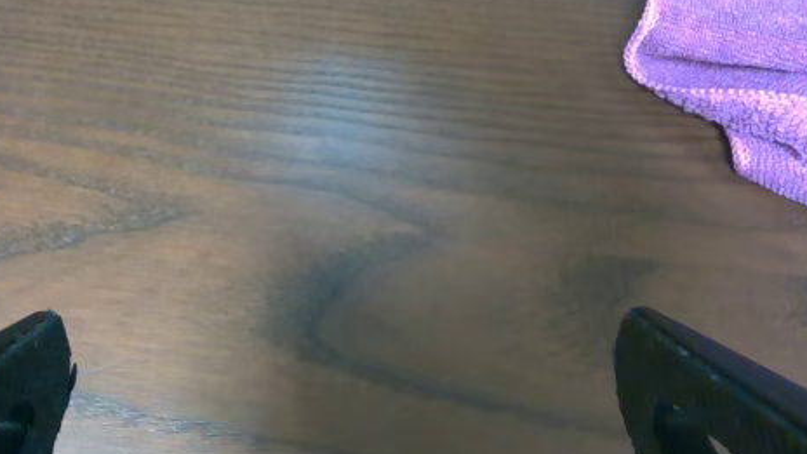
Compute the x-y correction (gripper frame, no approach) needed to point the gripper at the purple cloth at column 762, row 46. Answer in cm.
15.2cm right, 2.1cm up
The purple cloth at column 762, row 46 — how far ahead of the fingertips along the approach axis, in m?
Approximately 0.126m
